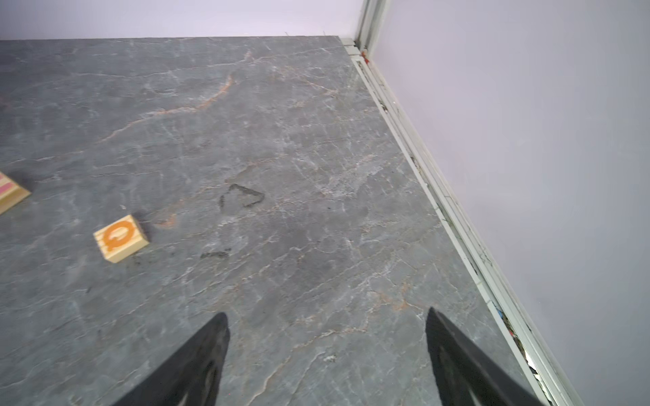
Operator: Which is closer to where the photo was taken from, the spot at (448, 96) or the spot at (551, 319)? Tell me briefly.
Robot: The spot at (551, 319) is nearer the lens.
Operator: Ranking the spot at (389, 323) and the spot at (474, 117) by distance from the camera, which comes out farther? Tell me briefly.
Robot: The spot at (474, 117) lies farther out.
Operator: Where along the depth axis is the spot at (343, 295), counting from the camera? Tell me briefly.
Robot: I'd estimate 23.4 cm.
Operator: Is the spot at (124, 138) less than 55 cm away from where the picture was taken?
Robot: Yes.
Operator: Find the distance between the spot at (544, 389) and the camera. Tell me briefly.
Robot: 24.3 cm or so.
